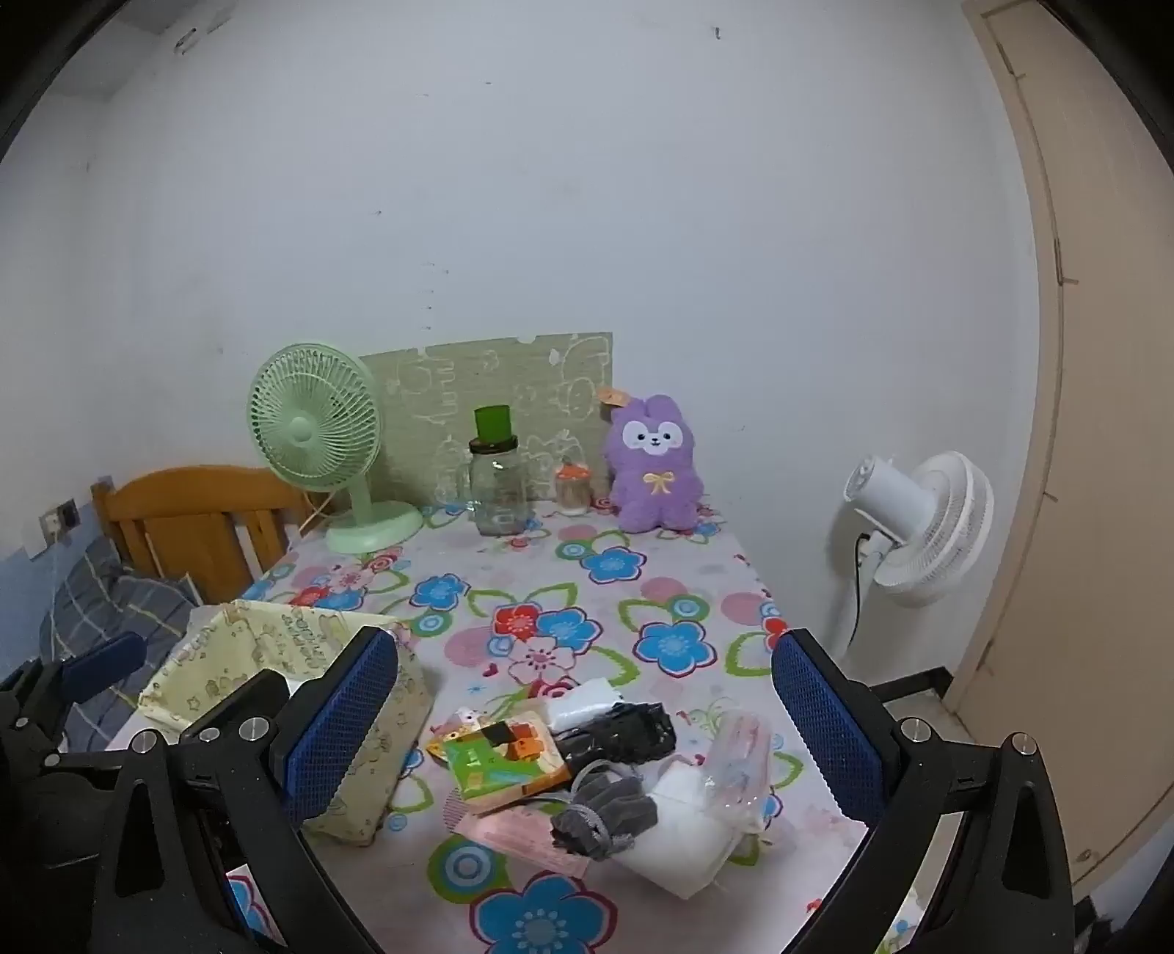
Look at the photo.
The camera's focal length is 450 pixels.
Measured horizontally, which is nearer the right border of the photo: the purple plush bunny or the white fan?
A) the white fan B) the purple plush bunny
A) the white fan
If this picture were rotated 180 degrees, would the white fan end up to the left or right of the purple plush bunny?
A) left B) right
A) left
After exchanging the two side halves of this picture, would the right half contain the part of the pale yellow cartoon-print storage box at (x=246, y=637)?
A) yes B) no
A) yes
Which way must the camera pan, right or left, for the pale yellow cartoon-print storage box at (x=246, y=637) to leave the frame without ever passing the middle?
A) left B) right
B) right
